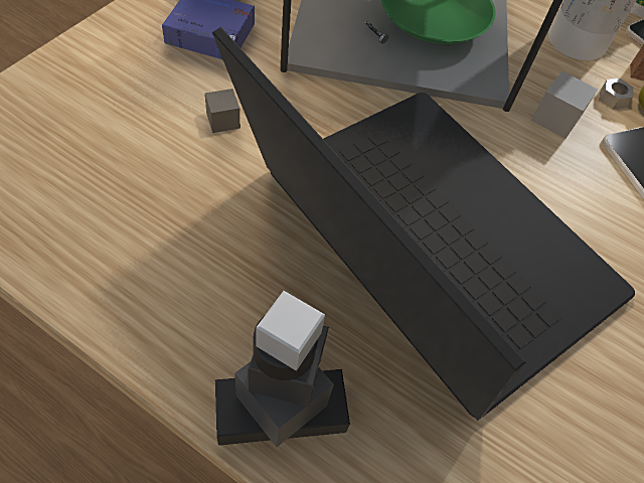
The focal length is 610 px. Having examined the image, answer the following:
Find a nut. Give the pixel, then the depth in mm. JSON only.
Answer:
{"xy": [616, 94], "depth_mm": 714}

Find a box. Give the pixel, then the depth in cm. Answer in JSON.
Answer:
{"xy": [205, 18], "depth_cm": 70.4}

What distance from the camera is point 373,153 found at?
634 mm

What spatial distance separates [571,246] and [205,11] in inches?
18.84

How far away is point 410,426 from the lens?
1.626 feet

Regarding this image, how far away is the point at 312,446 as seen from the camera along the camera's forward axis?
1.573ft

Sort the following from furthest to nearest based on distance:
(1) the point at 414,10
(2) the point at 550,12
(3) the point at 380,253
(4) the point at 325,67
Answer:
(1) the point at 414,10, (4) the point at 325,67, (2) the point at 550,12, (3) the point at 380,253

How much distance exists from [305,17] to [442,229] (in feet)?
1.099

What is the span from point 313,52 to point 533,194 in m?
0.298

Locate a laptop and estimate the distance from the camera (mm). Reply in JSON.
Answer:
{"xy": [453, 224], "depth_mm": 594}

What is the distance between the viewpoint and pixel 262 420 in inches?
17.31

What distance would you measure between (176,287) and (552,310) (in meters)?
0.338

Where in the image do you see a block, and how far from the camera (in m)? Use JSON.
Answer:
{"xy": [289, 330], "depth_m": 0.346}

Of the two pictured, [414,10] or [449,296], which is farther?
[414,10]

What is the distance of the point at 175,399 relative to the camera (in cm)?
48.9

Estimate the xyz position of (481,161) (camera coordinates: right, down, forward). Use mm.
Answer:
(168, -84, 644)

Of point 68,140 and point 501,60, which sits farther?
point 501,60

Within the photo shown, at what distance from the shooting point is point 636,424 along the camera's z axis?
0.514 m

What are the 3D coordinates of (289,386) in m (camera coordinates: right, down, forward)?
(-0.021, 0.094, 0.396)

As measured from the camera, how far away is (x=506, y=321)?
0.541 meters

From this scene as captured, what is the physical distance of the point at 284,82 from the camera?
0.698 meters
